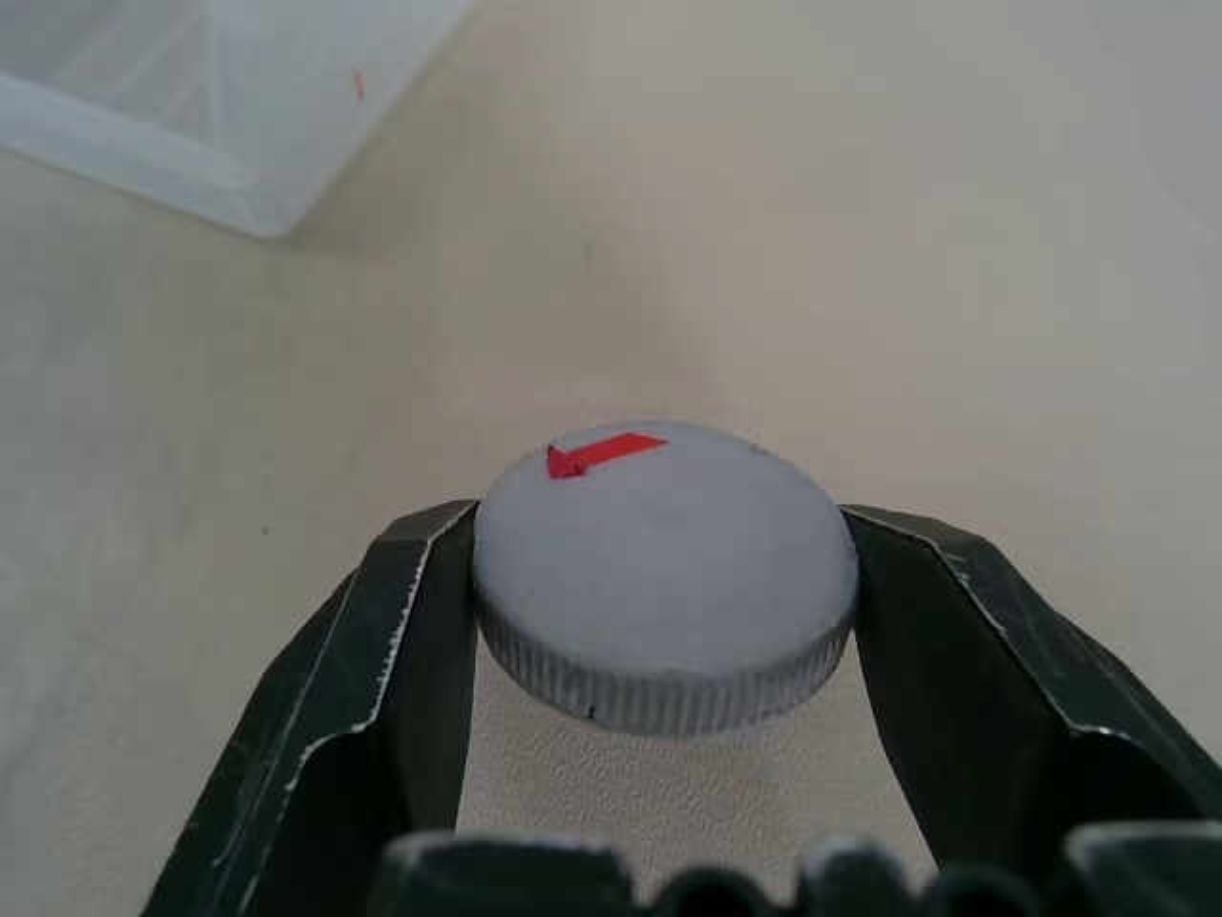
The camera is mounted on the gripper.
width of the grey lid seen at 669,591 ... 4 centimeters
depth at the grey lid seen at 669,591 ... 8 centimeters
